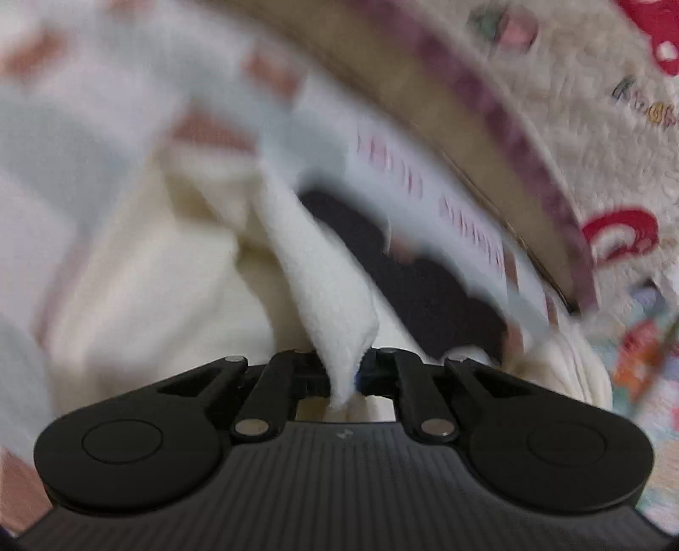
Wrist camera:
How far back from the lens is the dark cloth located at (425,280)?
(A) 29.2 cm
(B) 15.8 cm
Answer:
A
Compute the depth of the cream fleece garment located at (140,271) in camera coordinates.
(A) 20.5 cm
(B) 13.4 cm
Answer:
B
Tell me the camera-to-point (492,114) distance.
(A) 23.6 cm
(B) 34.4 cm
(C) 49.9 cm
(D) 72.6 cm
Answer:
B
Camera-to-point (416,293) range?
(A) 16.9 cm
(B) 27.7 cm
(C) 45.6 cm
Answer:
B
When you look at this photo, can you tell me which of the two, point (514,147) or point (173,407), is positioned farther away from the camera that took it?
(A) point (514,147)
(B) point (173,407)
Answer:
A
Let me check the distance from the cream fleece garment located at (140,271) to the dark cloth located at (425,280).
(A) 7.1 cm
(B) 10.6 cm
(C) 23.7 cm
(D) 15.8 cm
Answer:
C
